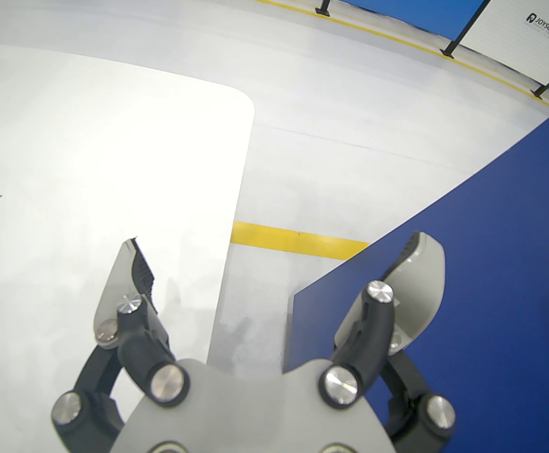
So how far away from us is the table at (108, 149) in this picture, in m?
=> 0.249 meters.
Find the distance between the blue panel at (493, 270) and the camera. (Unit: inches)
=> 7.2 inches.
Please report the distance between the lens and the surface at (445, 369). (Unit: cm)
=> 19.3 centimeters.
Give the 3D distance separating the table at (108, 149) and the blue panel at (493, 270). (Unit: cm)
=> 39.4 centimeters.
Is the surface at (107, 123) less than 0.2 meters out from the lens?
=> Nope.
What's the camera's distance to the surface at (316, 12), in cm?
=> 193.4 centimeters.
